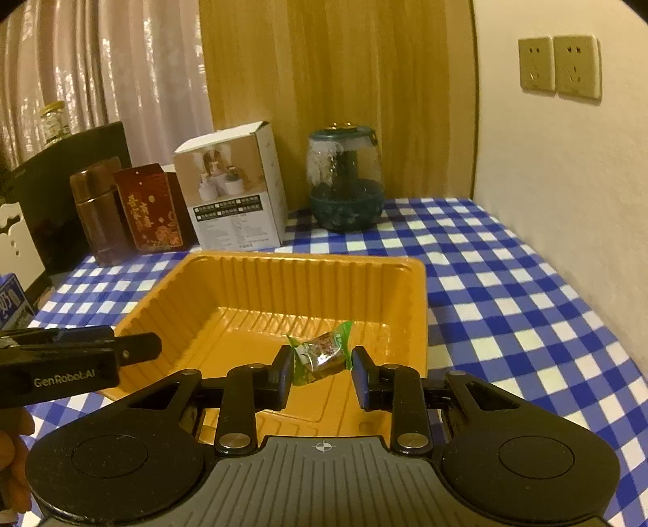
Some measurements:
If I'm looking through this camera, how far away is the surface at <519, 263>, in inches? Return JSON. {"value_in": 14.7}
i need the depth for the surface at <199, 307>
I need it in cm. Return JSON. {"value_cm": 34.0}
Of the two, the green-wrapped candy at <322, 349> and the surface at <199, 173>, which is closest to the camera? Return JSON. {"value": "green-wrapped candy at <322, 349>"}
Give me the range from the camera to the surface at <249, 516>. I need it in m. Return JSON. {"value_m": 0.037}
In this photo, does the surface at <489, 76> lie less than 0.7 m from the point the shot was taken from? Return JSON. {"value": true}
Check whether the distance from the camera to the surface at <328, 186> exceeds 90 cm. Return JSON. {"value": false}
